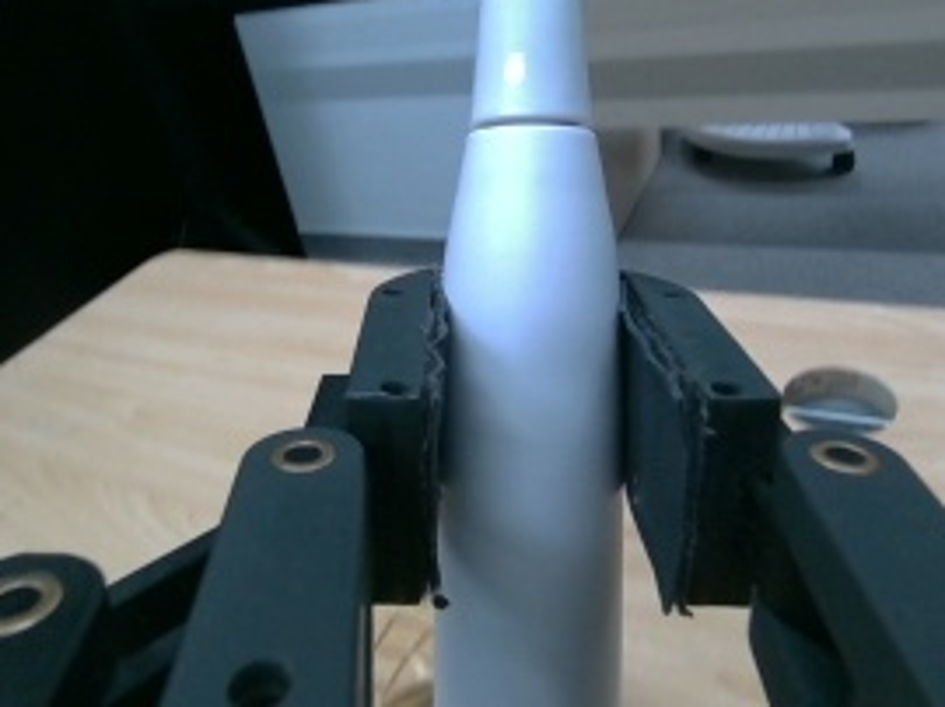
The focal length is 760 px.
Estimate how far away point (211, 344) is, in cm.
52.5
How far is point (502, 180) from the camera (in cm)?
9.9
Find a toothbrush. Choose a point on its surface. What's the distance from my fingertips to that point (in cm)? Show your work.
Where the fingertips would meet: at (520, 330), depth: about 11.2 cm
Toothbrush: at (530, 470), depth: about 9.2 cm
Ahead = object depth - fingertip depth = 9.2 - 11.2 = -2.0 cm
Right of the fingertips: about 0.0 cm
Down from the fingertips: about 1.6 cm
Distance = sqrt(ahead^2 + right^2 + down^2) = sqrt((-2.0)^2 + 0.0^2 + 1.6^2) = 2.6 cm
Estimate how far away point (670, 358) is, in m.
0.08
